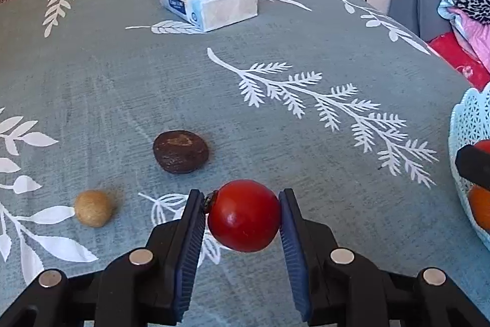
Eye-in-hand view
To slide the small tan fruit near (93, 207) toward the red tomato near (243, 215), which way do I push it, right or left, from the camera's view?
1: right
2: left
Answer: 1
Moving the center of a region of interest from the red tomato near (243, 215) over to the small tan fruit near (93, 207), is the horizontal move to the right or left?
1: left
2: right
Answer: 1
